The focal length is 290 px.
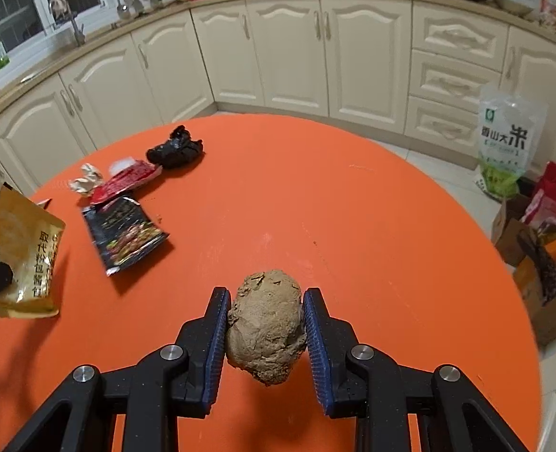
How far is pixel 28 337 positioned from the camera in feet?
0.53

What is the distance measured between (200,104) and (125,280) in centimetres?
174.5

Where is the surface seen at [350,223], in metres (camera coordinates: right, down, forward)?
(0.049, -0.002, 0.197)

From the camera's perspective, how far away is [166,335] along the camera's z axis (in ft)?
0.52

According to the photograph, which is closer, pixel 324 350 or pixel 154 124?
pixel 324 350

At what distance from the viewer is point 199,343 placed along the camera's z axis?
0.08m

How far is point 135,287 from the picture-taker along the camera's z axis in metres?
0.18

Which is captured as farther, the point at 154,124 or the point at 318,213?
the point at 154,124

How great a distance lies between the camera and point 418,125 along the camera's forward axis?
3.989ft

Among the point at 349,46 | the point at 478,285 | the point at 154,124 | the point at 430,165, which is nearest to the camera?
the point at 478,285

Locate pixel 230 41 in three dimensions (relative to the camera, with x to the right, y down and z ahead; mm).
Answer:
(-248, -1014, 1372)

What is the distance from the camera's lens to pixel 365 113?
4.365ft

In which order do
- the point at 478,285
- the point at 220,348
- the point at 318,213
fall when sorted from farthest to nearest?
1. the point at 318,213
2. the point at 478,285
3. the point at 220,348

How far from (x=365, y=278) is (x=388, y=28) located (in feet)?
4.02

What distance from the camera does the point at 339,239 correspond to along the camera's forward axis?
18.9 cm

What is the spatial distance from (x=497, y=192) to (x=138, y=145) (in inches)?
52.84

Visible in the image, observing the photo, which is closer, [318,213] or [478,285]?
[478,285]

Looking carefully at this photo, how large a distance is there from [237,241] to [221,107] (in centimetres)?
181.3

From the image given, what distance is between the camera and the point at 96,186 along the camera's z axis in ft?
0.83

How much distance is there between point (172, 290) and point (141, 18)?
1.66 metres

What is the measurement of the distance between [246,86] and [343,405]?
5.708 feet

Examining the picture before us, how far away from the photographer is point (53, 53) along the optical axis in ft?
3.66

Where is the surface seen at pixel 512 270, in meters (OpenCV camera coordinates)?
(0.893, 0.168, 0.843)
